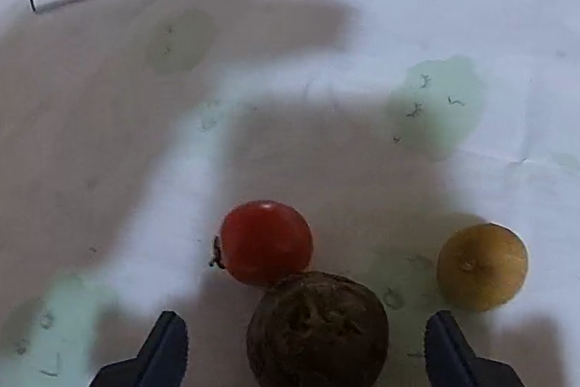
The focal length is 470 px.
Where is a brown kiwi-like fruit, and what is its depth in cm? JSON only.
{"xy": [317, 330], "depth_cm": 11.5}
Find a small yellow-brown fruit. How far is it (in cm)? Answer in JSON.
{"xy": [482, 261], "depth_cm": 12.4}
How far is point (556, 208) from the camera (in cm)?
15.5
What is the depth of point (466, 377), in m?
0.086
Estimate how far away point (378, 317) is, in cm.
12.2
